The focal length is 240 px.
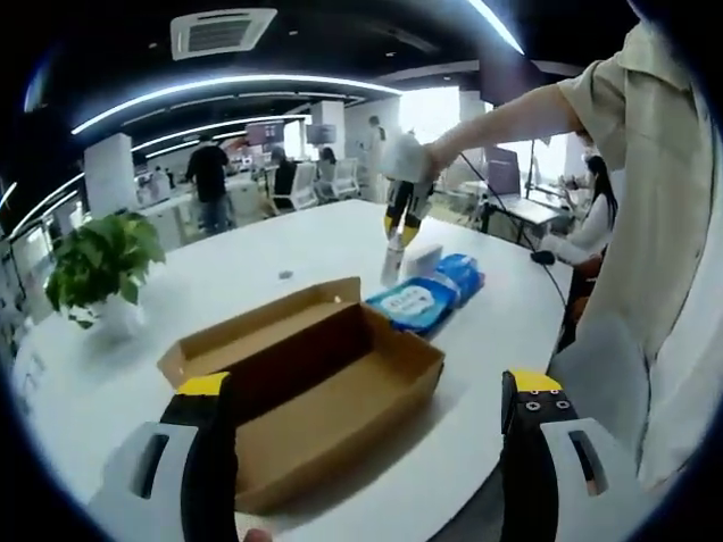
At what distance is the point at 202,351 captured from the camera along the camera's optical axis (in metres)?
0.337

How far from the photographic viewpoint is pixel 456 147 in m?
0.330

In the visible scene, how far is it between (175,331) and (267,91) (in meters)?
5.552

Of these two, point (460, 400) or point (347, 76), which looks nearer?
point (460, 400)

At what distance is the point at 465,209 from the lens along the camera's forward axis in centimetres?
248.6

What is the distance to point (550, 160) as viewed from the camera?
5.654 ft

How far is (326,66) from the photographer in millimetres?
3313

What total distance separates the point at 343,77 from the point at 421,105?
6.238 feet

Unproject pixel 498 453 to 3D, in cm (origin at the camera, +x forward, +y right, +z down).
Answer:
(19.5, 16.7, 22.8)

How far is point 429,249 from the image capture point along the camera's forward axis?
0.575m

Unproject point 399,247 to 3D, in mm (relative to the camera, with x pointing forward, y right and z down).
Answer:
(439, 70, -44)

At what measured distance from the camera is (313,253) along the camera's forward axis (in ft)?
2.344

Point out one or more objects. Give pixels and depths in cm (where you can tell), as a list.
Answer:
- potted green plant [99, 260]
- open brown cardboard shoe box [309, 374]: 32.3 cm

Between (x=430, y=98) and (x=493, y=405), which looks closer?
(x=493, y=405)

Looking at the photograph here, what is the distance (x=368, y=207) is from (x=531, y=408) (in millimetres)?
1190

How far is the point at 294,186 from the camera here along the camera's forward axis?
2.520 meters

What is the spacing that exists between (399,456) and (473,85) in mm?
5507

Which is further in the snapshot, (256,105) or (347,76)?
(256,105)
